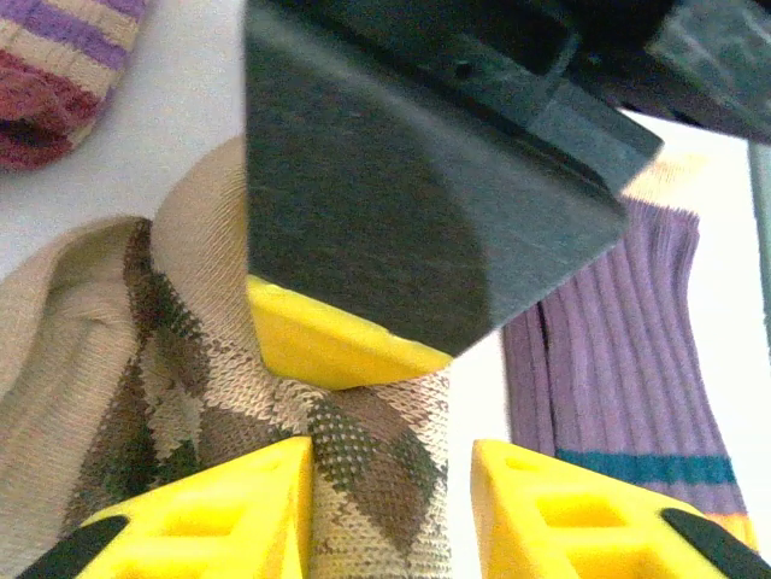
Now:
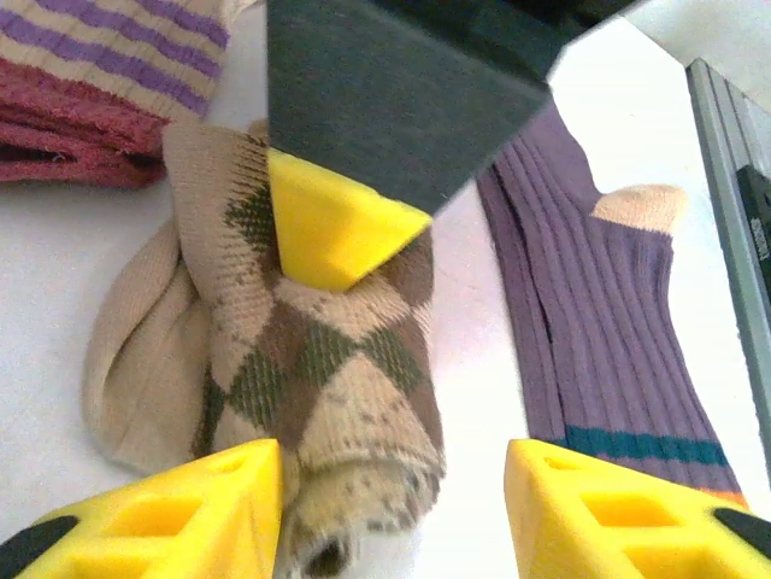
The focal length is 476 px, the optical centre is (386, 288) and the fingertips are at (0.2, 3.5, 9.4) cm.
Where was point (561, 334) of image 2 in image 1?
[560, 337]
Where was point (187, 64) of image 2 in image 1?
[98, 1]
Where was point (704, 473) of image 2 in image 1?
[711, 495]
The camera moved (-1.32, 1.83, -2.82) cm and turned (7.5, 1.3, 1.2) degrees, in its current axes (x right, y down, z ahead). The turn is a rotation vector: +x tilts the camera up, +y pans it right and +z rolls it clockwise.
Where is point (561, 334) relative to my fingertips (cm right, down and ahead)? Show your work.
Match in image 1: (560, 337)
Lens distortion: small
With the camera's turn undone = (560, 337) rotated by (-7.5, -1.3, -1.2) degrees = (553, 397)
Disparity in y = 397 - 334 = 63 px
Pixels from centre = 397 - 288 = 109 px
Depth = (focal length * move down - pixels from centre * move ahead) / disparity = (476 * 1.83 - 109 * (-2.82)) / 63 = (871.08 - (-307.38)) / 63 = 1178.46 / 63 = 18.7 cm
Right of the camera = (x - centre x) * depth / focal length = (561 - 386) * 18.7 / 476 = 6.9 cm
Down from the camera = (y - centre y) * depth / focal length = (334 - 288) * 18.7 / 476 = 1.8 cm
Offset = (right, down, depth) - fingertips = (6.9, 1.8, 18.7) - (0.2, 3.5, 9.4) = (6.7, -1.7, 9.3) cm
Would the fingertips close on that exact spot? no
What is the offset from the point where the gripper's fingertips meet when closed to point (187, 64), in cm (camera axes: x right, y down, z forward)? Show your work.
Match in image 1: (98, 1)
Lens distortion: small
With the camera's turn undone = (98, 1) rotated by (-7.5, -1.3, -1.2) degrees = (98, 83)
Disparity in x = 98 - 187 = -89 px
Pixels from centre = 98 - 386 = -288 px
Depth = (focal length * move right - pixels from centre * move ahead) / disparity = (476 * (-1.32) - (-288) * (-2.82)) / (-89) = (-628.32 - 812.16) / (-89) = -1440.48 / (-89) = 16.2 cm
Right of the camera = (x - centre x) * depth / focal length = (187 - 386) * 16.2 / 476 = -6.8 cm
Down from the camera = (y - centre y) * depth / focal length = (64 - 288) * 16.2 / 476 = -7.6 cm
Offset = (right, down, depth) - fingertips = (-6.8, -7.6, 16.2) - (0.2, 3.5, 9.4) = (-7.0, -11.1, 6.8) cm
Would the fingertips close on that exact spot? no
